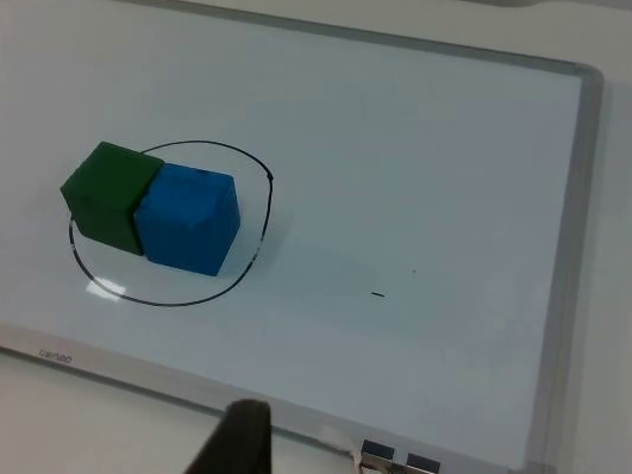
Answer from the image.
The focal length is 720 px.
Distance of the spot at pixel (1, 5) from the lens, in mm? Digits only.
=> 719
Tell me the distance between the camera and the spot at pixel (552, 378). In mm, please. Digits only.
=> 433
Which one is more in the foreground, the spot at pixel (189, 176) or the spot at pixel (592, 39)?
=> spot at pixel (189, 176)
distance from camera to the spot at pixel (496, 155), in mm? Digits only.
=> 561
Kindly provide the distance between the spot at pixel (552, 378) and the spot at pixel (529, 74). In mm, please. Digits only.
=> 298
